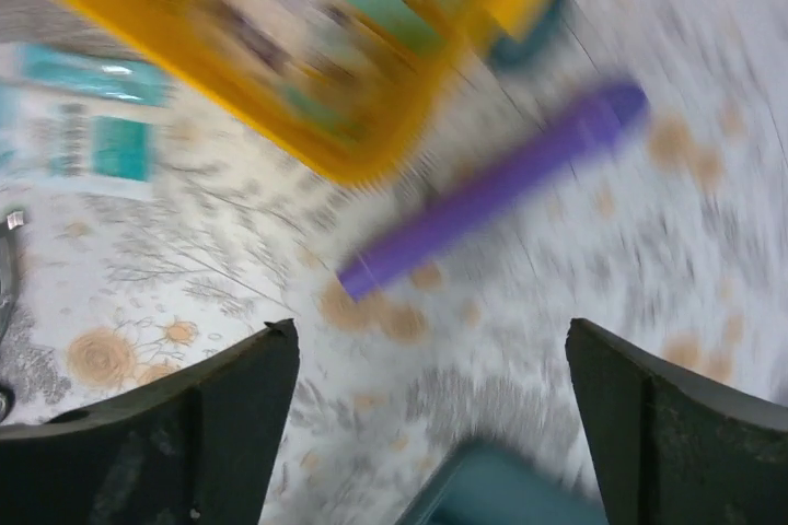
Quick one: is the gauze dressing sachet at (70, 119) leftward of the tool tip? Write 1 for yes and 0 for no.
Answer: 1
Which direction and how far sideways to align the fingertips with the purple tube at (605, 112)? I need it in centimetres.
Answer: right by 10.7 cm
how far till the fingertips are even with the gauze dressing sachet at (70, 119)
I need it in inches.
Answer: approximately 6.6 in
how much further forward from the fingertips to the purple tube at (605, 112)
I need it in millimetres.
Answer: approximately 180 mm
